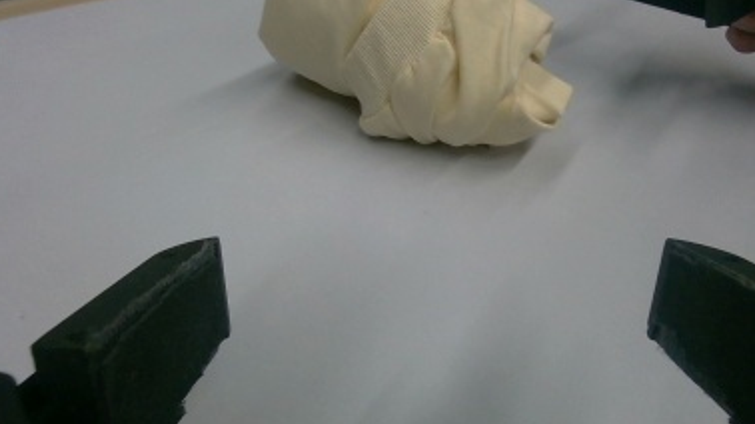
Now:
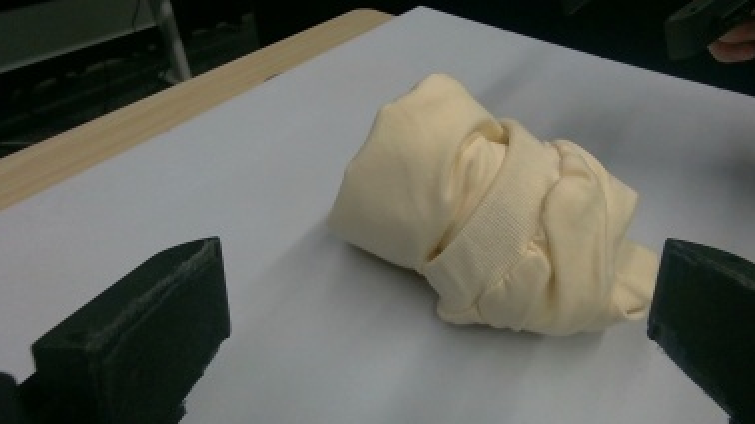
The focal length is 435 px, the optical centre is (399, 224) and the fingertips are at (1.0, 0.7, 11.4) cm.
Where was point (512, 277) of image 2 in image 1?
[418, 63]
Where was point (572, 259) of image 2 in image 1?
[476, 48]
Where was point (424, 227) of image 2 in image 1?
[342, 17]
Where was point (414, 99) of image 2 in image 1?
out of view
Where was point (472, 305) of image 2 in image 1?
[385, 102]
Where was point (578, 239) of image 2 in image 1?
[483, 30]
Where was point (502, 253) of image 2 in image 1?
[410, 40]
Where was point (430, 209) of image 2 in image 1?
out of view
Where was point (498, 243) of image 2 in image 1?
[406, 30]
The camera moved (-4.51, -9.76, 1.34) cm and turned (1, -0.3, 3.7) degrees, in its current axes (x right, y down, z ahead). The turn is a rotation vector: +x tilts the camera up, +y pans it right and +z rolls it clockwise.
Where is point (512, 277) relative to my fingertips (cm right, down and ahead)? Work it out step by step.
In image 1: (418, 63)
Lens distortion: small
Corrected for the turn = (418, 63) rotated by (-1, 0.3, -3.7) degrees = (410, 71)
Shift in y = 71 - 277 = -206 px
Pixels from centre = 71 - 224 = -153 px
Depth = (focal length * move down - pixels from centre * move ahead) / shift = (435 * (-9.76) - (-153) * 1.34) / (-206) = (-4245.6 - (-205.02)) / (-206) = -4040.58 / (-206) = 19.6 cm
Right of the camera = (x - centre x) * depth / focal length = (512 - 399) * 19.6 / 435 = 5.1 cm
Down from the camera = (y - centre y) * depth / focal length = (277 - 224) * 19.6 / 435 = 2.4 cm
From the fingertips = (right, down, depth) - fingertips = (5.1, 2.4, 19.6) - (1.0, 0.7, 11.4) = (4.1, 1.7, 8.2) cm
Between the fingers? no
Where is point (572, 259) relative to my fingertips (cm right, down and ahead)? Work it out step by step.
In image 1: (476, 48)
Lens distortion: small
Corrected for the turn = (476, 48) rotated by (-1, 0.3, -3.7) degrees = (467, 52)
Shift in y = 52 - 259 = -207 px
Pixels from centre = 52 - 224 = -172 px
Depth = (focal length * move down - pixels from centre * move ahead) / shift = (435 * (-9.76) - (-172) * 1.34) / (-207) = (-4245.6 - (-230.48)) / (-207) = -4015.12 / (-207) = 19.4 cm
Right of the camera = (x - centre x) * depth / focal length = (572 - 399) * 19.4 / 435 = 7.7 cm
Down from the camera = (y - centre y) * depth / focal length = (259 - 224) * 19.4 / 435 = 1.6 cm
From the fingertips = (right, down, depth) - fingertips = (7.7, 1.6, 19.4) - (1.0, 0.7, 11.4) = (6.7, 0.9, 8.0) cm
Between the fingers? no
